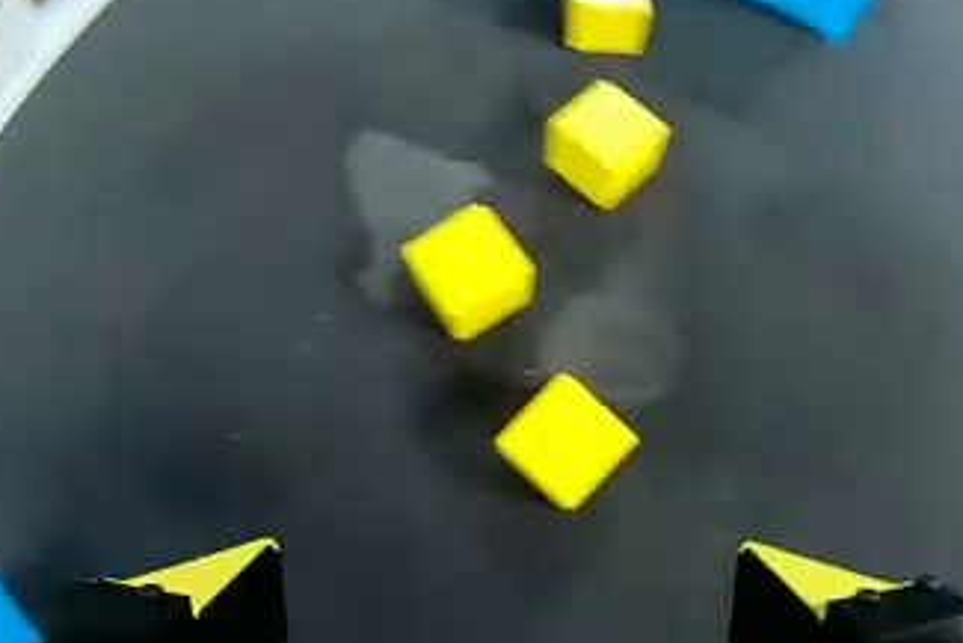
**Quick check: the yellow cube at x=567, y=442 wider than 2 cm?**
Yes.

**Need depth of the yellow cube at x=567, y=442 from the camera. Use centimetres.**
18.7

